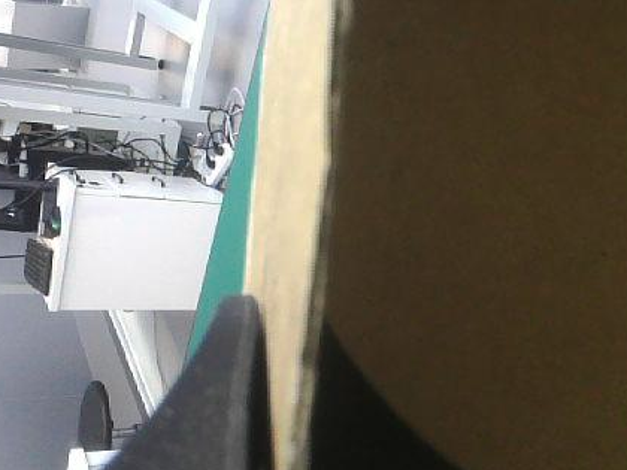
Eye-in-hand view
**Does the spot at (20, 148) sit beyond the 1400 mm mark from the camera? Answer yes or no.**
Yes.

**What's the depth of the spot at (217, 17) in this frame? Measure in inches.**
About 107.3 in.

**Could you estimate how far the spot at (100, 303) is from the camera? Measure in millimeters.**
2343 mm from the camera.

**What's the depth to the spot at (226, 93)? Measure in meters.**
The depth is 2.632 m.

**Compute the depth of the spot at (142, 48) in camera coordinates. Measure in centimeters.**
Around 342.4 cm.

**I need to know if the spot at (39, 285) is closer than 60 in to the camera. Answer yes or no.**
No.

